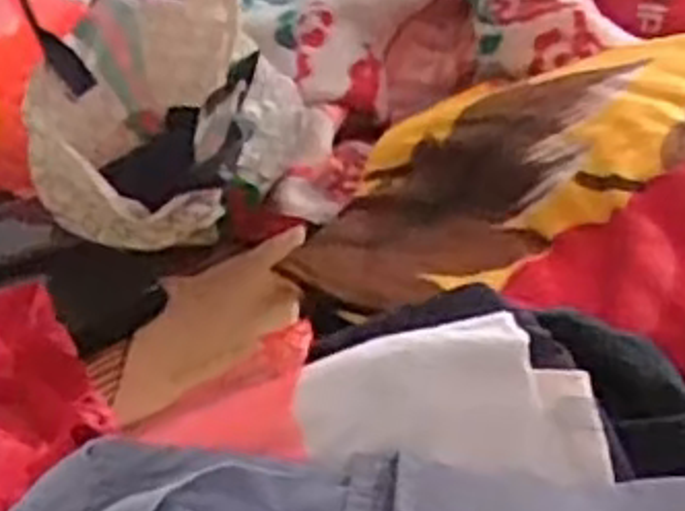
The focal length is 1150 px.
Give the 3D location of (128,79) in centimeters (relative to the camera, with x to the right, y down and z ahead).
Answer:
(-17.4, -14.3, 93.4)

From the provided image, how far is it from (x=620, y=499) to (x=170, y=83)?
1.865 feet

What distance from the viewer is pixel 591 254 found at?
767 mm

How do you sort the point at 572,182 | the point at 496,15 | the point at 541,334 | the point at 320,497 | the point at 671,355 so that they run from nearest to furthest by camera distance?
the point at 320,497 → the point at 541,334 → the point at 671,355 → the point at 572,182 → the point at 496,15

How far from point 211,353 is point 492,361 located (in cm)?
23.7

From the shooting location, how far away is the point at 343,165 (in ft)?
3.358

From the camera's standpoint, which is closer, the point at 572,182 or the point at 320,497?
the point at 320,497

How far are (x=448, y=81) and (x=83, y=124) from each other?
38.4cm

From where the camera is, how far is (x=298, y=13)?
107.0 cm

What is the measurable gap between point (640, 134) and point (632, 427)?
0.941 feet

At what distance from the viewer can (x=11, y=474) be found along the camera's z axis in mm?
707

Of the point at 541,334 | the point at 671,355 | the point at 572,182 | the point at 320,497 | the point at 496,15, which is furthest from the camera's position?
the point at 496,15

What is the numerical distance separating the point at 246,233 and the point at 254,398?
38.4cm

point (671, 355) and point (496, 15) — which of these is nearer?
point (671, 355)

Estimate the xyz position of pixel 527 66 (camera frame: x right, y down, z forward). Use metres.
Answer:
(0.169, -0.173, 1.046)

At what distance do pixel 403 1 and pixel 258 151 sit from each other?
0.319m

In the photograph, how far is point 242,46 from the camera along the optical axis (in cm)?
93.2

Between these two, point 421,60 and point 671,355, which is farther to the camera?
point 421,60

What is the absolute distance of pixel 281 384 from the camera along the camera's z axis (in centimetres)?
59.2

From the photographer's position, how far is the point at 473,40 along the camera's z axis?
42.83 inches

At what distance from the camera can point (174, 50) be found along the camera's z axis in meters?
0.967

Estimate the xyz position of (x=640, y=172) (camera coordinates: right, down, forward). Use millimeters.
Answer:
(211, -59, 811)

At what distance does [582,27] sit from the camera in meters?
1.033
